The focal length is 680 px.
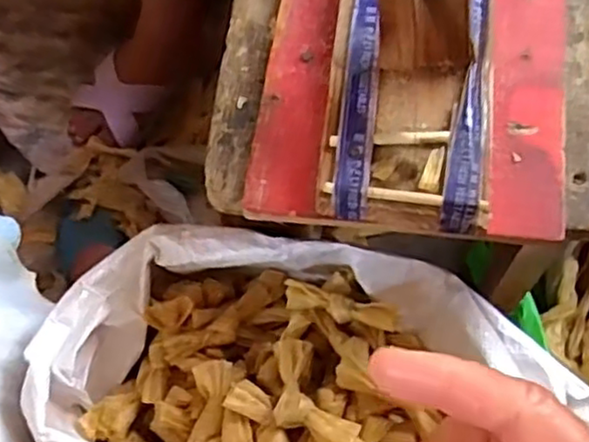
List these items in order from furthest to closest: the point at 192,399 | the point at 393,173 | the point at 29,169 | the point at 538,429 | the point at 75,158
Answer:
the point at 29,169, the point at 75,158, the point at 192,399, the point at 393,173, the point at 538,429

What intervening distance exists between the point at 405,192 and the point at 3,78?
0.66m

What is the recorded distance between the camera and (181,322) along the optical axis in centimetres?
47.0

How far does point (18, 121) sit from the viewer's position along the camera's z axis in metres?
0.86

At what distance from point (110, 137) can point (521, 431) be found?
72.2cm

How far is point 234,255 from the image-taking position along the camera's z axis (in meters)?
0.45

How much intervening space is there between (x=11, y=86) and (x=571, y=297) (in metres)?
0.69

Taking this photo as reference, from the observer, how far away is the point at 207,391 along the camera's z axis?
0.44 m

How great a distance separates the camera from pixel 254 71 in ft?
1.33

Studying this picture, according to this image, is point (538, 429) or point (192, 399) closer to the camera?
point (538, 429)

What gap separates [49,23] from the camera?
31.98 inches

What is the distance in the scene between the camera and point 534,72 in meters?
0.37

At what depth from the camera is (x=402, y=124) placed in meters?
0.35

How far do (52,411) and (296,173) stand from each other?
0.24 meters

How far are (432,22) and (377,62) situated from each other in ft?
0.13

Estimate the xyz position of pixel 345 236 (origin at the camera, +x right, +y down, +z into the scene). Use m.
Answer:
(0.062, 0.019, 0.816)

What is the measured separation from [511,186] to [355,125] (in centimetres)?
8.8

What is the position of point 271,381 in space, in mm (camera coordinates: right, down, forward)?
(-15, 104, 445)

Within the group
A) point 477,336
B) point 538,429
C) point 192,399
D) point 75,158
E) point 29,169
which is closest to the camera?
point 538,429

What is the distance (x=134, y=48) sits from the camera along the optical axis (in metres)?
0.81

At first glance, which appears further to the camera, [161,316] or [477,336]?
[161,316]

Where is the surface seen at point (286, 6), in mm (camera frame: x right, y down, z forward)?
(-5, -128, 405)
